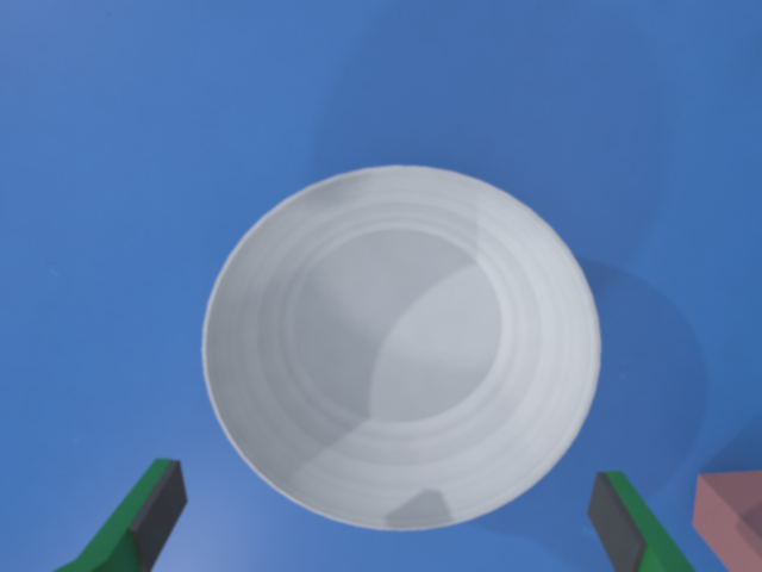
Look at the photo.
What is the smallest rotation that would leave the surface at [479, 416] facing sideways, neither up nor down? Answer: 39 deg.
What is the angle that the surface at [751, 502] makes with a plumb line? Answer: 0 deg.
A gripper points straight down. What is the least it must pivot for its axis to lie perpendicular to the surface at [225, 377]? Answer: 63 deg.
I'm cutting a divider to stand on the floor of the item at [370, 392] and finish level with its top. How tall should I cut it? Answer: 3.1 centimeters.
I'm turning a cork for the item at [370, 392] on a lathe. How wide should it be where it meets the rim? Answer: 11.5 centimeters.
